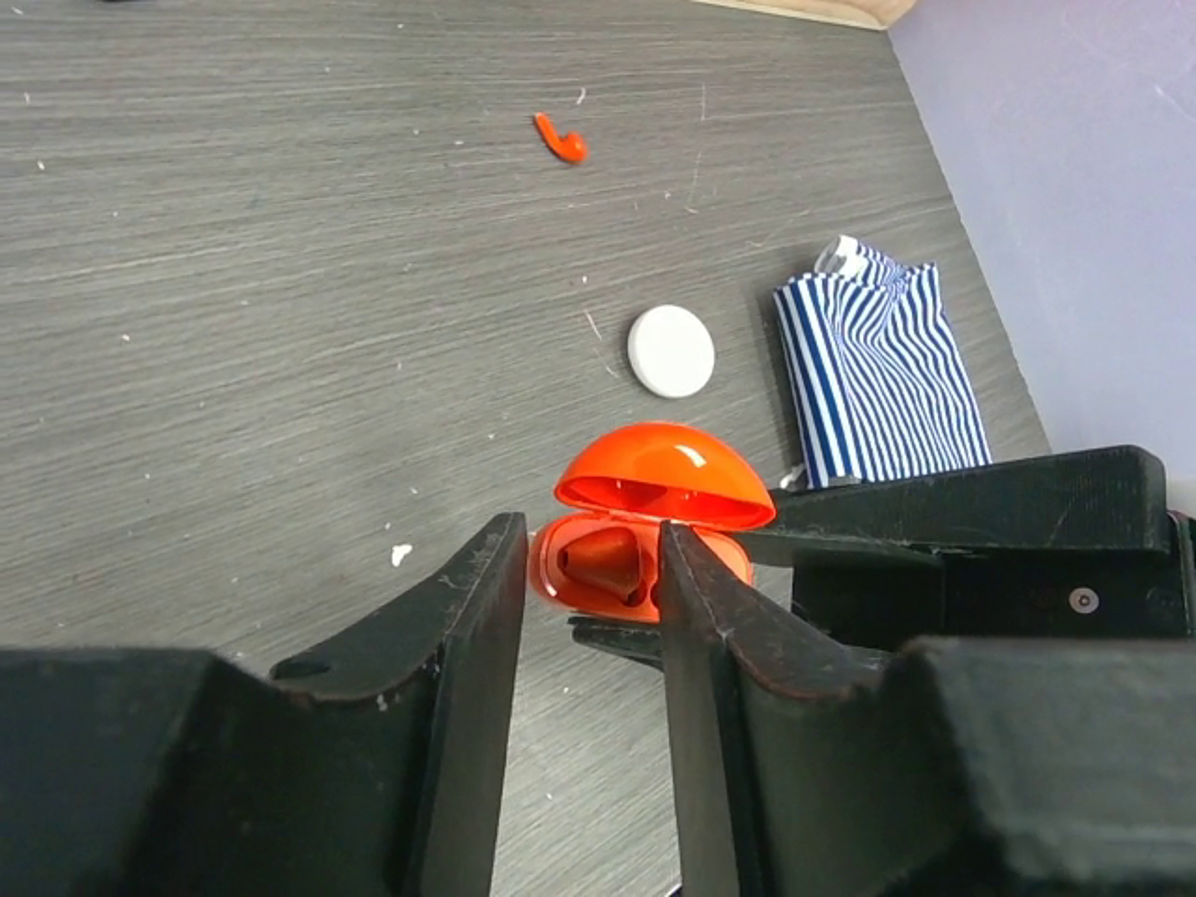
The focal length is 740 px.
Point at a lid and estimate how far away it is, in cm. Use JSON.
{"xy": [666, 471], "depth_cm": 14.5}
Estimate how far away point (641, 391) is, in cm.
38.4
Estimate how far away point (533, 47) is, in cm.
39.6
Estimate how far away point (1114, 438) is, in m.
0.589
